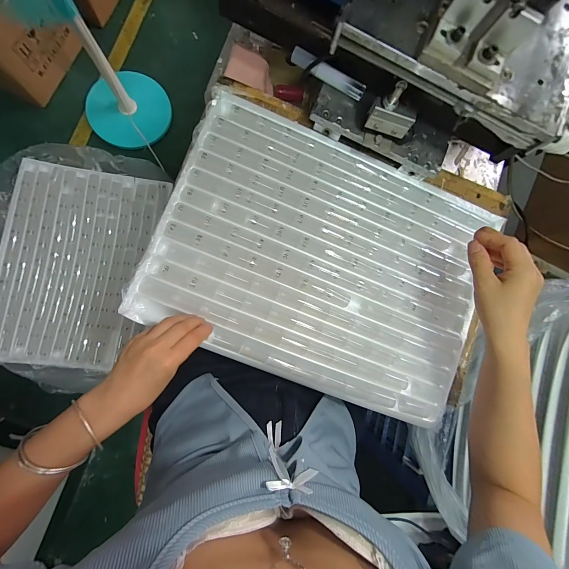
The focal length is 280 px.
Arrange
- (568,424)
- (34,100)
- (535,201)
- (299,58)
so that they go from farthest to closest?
(34,100) > (535,201) > (568,424) > (299,58)

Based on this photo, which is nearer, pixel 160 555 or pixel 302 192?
pixel 160 555

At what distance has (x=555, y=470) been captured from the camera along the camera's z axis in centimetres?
44.6

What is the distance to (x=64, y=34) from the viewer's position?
3.003 ft

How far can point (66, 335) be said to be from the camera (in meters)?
0.636

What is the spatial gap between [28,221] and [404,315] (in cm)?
81.5

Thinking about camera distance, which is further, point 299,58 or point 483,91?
point 299,58

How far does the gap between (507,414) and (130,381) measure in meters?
0.401

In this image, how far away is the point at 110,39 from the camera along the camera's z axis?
1.065 m

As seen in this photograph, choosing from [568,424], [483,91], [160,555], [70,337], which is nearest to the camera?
[160,555]

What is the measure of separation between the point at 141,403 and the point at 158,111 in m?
1.081

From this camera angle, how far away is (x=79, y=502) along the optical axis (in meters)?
0.884

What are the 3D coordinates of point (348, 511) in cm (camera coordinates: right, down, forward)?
(4.9, 17.4, 21.5)

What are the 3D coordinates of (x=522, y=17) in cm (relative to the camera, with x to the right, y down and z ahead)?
(20.7, -23.2, 24.4)

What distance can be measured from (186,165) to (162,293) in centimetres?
17.3

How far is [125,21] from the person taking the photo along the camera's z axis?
105.1 centimetres

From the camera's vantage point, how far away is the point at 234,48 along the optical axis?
0.456 meters

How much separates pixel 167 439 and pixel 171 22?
1.396 meters

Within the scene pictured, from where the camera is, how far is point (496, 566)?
223 millimetres

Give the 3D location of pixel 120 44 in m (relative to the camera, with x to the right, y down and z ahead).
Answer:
(-0.596, -0.875, 1.023)

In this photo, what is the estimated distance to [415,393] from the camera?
401 millimetres

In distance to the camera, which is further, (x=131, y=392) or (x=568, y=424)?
(x=568, y=424)
